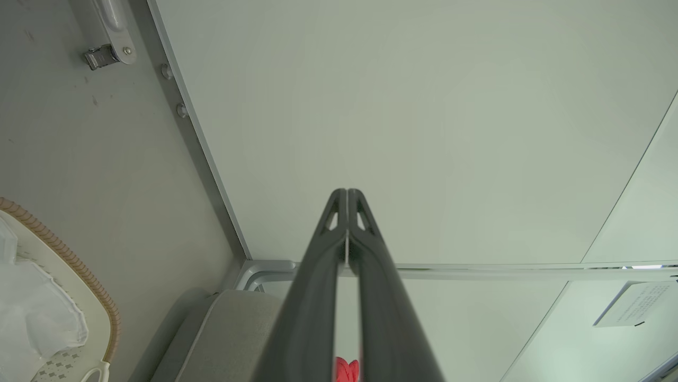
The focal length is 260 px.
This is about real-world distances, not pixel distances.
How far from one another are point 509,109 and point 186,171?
0.831 metres

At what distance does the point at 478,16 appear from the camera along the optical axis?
474mm

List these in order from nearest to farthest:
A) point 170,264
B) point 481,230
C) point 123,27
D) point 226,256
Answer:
point 123,27 → point 170,264 → point 481,230 → point 226,256

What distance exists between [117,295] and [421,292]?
0.924 meters

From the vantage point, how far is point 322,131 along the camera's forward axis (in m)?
0.648

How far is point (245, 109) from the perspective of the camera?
2.072ft

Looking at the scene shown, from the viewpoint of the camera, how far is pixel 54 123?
0.402 m

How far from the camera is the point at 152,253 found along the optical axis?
1.974 feet

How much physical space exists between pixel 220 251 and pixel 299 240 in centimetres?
27.8

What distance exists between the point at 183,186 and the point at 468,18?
0.785 metres

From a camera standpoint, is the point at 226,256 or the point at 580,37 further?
the point at 226,256

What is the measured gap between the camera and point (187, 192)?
731 mm

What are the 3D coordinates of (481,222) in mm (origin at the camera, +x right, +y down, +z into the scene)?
(408, 119, 749)

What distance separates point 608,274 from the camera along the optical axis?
790mm

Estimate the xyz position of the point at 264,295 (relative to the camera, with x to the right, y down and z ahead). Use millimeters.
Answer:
(-205, 306, 689)

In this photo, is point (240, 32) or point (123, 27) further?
point (240, 32)

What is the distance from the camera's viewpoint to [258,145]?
68.3 cm

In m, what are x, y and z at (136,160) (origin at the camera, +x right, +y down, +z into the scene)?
(-0.456, -0.047, 0.566)

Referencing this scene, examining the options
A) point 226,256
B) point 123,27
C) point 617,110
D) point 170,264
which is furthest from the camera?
point 226,256

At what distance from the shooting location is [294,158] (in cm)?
69.9

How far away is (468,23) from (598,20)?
232 millimetres

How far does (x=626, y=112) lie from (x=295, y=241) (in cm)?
91.3
